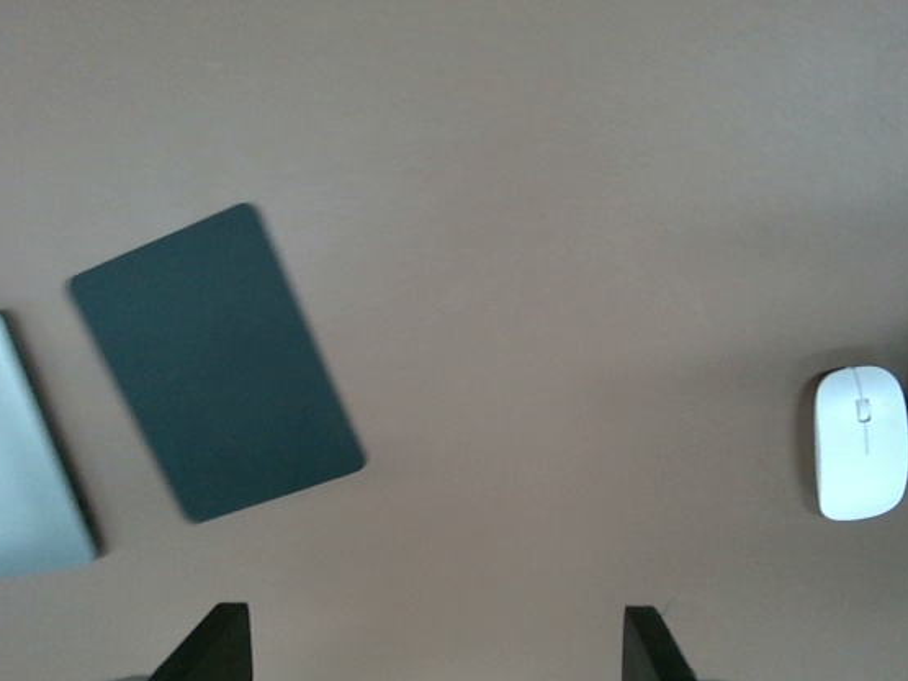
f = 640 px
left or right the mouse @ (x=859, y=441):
Right.
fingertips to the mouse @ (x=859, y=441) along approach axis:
261 mm.
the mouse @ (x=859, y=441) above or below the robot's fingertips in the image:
Above.
